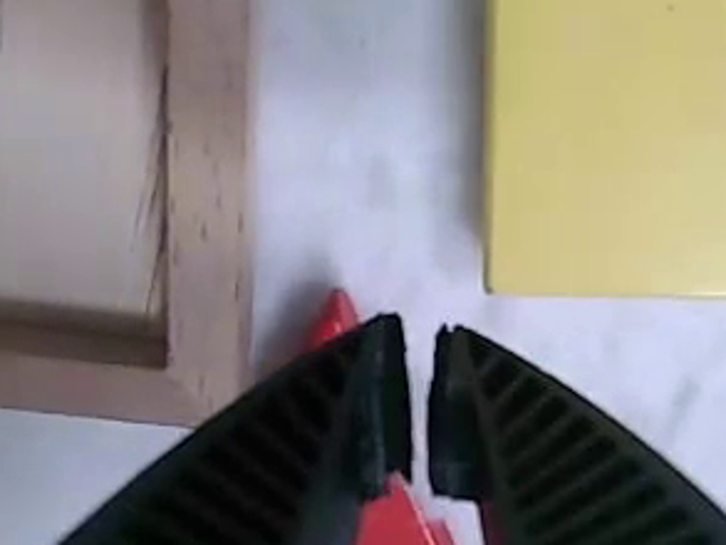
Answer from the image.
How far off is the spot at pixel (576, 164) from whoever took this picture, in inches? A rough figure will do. 5 in
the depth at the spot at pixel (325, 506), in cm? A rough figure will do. 11 cm
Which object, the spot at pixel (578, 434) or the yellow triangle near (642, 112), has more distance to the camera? The yellow triangle near (642, 112)
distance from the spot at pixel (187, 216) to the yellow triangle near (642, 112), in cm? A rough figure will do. 6 cm
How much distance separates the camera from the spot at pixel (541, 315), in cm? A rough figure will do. 16 cm
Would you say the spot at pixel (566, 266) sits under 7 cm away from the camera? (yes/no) No
